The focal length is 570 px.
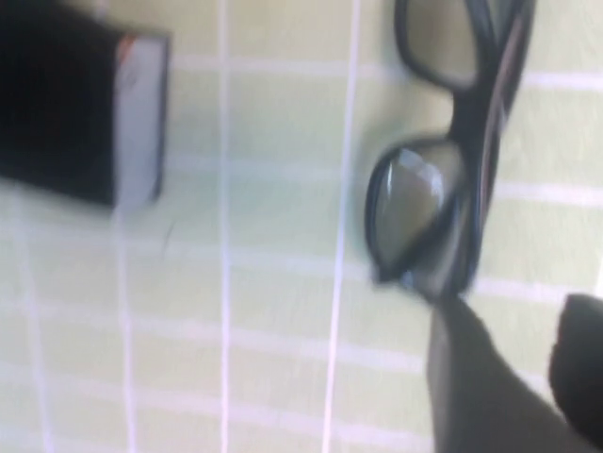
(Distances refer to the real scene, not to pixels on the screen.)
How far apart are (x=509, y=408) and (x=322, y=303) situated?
16.8cm

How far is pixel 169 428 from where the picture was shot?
0.910 feet

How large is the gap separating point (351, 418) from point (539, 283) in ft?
0.33

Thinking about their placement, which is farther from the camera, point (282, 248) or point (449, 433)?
point (282, 248)

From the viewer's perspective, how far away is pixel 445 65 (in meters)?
0.19

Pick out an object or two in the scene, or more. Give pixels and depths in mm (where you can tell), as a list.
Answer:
- case (74,104): 195 mm
- glasses (443,189)

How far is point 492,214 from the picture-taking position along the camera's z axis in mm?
210

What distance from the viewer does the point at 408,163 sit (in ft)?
0.69

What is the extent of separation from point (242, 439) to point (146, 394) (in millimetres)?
50

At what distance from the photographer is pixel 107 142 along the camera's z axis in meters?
0.20

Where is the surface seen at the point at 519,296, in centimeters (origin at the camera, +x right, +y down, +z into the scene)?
(8.3, 2.2, 21.8)

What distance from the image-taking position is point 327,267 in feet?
0.76

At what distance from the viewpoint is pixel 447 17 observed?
18.9 centimetres

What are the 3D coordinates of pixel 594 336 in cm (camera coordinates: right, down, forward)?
(5.3, 1.7, 10.3)

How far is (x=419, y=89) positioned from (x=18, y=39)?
5.39 inches

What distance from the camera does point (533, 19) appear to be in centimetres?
18.5

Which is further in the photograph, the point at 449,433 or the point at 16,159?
the point at 16,159
